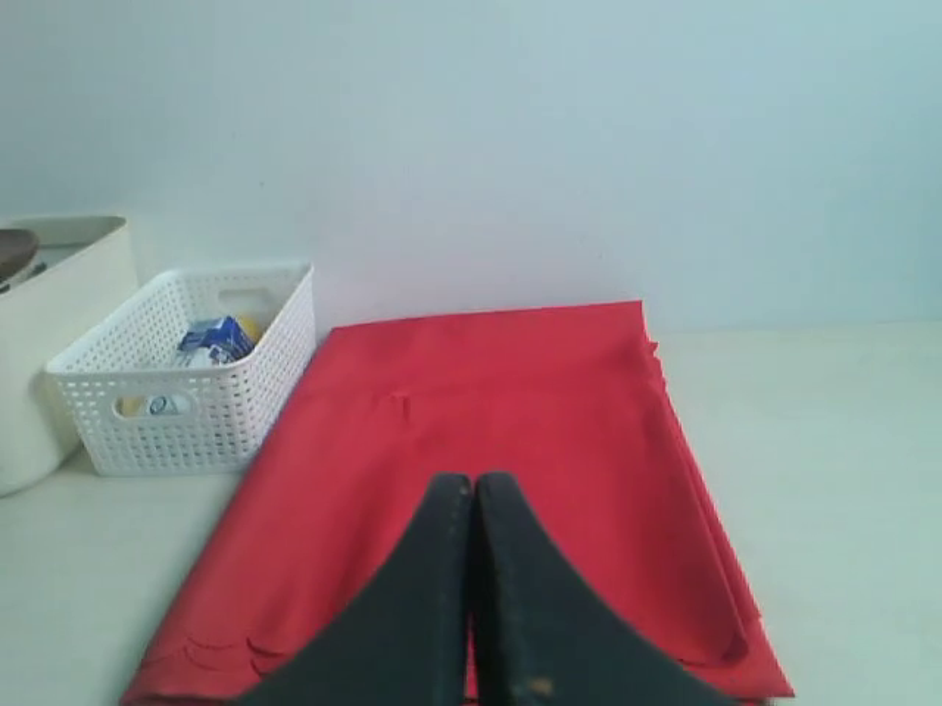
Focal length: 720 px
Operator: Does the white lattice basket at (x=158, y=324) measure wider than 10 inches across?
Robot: Nope
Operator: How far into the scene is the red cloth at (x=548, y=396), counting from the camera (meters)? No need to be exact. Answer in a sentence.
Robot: In this image, the depth of the red cloth at (x=548, y=396) is roughly 0.58 meters.
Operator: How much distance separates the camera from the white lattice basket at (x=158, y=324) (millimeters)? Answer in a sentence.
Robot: The range from the camera to the white lattice basket at (x=158, y=324) is 642 millimeters.
